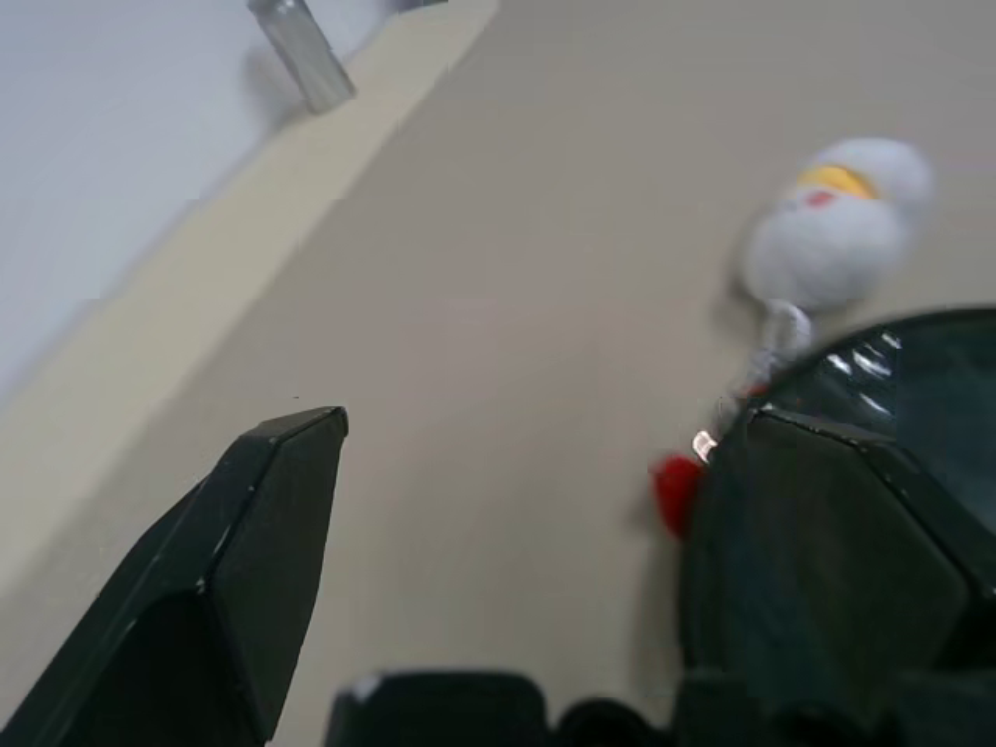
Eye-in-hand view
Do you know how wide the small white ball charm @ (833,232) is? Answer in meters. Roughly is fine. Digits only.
0.05
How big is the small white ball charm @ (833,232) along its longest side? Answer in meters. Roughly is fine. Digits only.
0.08
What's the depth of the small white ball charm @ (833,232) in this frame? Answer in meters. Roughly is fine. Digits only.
0.22
